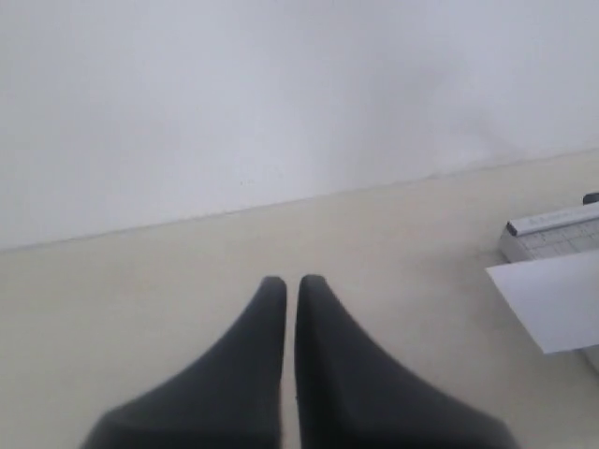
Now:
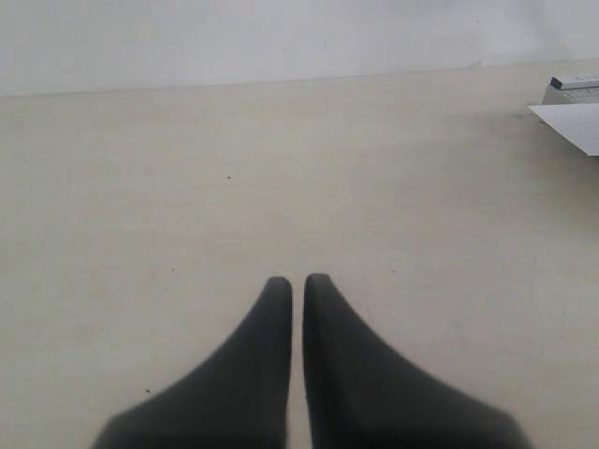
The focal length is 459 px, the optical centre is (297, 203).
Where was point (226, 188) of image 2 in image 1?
hidden
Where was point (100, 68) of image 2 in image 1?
[56, 233]
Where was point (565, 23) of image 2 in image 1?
[516, 131]
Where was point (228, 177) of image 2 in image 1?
hidden
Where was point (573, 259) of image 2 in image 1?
out of view
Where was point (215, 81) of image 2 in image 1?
[177, 225]
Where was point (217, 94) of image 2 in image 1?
[180, 246]
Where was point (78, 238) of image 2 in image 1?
out of view
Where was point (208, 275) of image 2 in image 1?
out of view
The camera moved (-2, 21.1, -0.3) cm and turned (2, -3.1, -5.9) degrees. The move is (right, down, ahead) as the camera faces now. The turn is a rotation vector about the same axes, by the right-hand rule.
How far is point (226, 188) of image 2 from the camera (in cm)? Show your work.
Same point in image 1: hidden, so can't triangulate
Estimated depth ≈ 45.1 cm
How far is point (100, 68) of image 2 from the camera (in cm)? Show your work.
Same point in image 1: (56, 233)
Lens distortion: small
Corrected for the turn = (56, 233) rotated by (-2, 3.1, 5.9) degrees = (84, 225)
Parallax in y = 225 - 68 = 157 px
Pixels from centre = 225 - 203 = 22 px
Depth = (focal length * move down - pixels from centre * move ahead) / parallax = (459 * 21.1 - 22 * (-0.3)) / 157 = (9684.9 - (-6.6)) / 157 = 9691.5 / 157 = 61.7 cm
